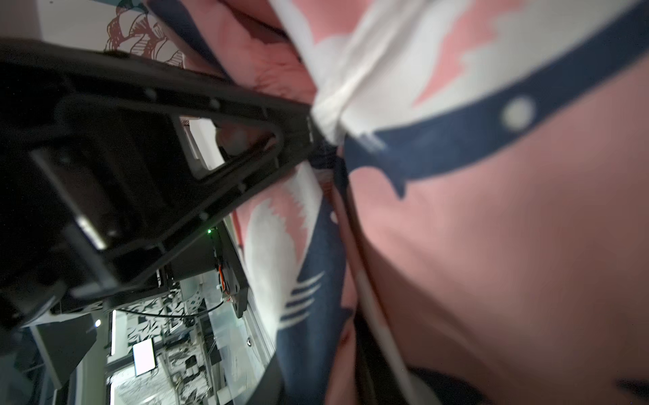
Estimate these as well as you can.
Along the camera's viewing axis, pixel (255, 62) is 0.07 metres out.
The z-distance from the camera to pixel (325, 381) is 0.06 metres.
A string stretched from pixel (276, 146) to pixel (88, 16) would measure 0.50 metres.
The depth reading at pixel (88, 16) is 0.34 metres.
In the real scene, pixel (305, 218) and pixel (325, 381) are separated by 0.04 metres, point to point.
